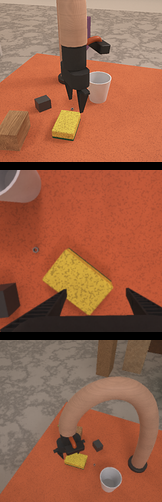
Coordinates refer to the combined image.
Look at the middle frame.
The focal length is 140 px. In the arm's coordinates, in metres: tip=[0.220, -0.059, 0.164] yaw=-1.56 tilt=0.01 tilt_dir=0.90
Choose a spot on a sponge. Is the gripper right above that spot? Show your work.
Sponge: at (78, 281)
Where the gripper would land: (96, 268)
Gap right in the image ≈ -0.029 m
Gap up in the image ≈ -0.013 m
Image right, in the arm's axes = (cos(yaw), sin(yaw)) = (cos(-1.56), sin(-1.56)) = (0.011, -1.000)
Image up, in the arm's axes = (-sin(yaw), cos(yaw)) = (1.000, 0.011)
Move = gap right × image right + gap up × image up = -0.029 × (0.011, -1.000) + (-0.013) × (1.000, 0.011) = (-0.013, 0.029) m
New position = tip + move = (0.220, -0.059) + (-0.013, 0.029) = (0.207, -0.030) m
Length of the move = √((-0.013)² + 0.029²) = 0.032 m
Lined up (within 0.02 m)? 0.032 ≥ 0.02, so no
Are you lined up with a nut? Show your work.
Nut: at (34, 251)
Where the gripper would land: (96, 268)
Gap right in the image ≈ -0.110 m
Gap up in the image ≈ 0.035 m
Image right, in the arm's axes = (cos(yaw), sin(yaw)) = (cos(-1.56), sin(-1.56)) = (0.011, -1.000)
Image up, in the arm's axes = (-sin(yaw), cos(yaw)) = (1.000, 0.011)
Move = gap right × image right + gap up × image up = -0.110 × (0.011, -1.000) + 0.035 × (1.000, 0.011) = (0.034, 0.110) m
New position = tip + move = (0.220, -0.059) + (0.034, 0.110) = (0.254, 0.051) m
Length of the move = √(0.034² + 0.110²) = 0.115 m
Lined up (within 0.02 m)? 0.115 ≥ 0.02, so no
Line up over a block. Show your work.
Block: at (0, 301)
Where the gripper would land: (96, 268)
Gap right in the image ≈ -0.154 m
Gap up in the image ≈ -0.041 m
Image right, in the arm's axes = (cos(yaw), sin(yaw)) = (cos(-1.56), sin(-1.56)) = (0.011, -1.000)
Image up, in the arm's axes = (-sin(yaw), cos(yaw)) = (1.000, 0.011)
Move = gap right × image right + gap up × image up = -0.154 × (0.011, -1.000) + (-0.041) × (1.000, 0.011) = (-0.043, 0.154) m
New position = tip + move = (0.220, -0.059) + (-0.043, 0.154) = (0.177, 0.095) m
Length of the move = √((-0.043)² + 0.154²) = 0.160 m
Already lined up (within 0.02 m)? 0.160 ≥ 0.02, so no
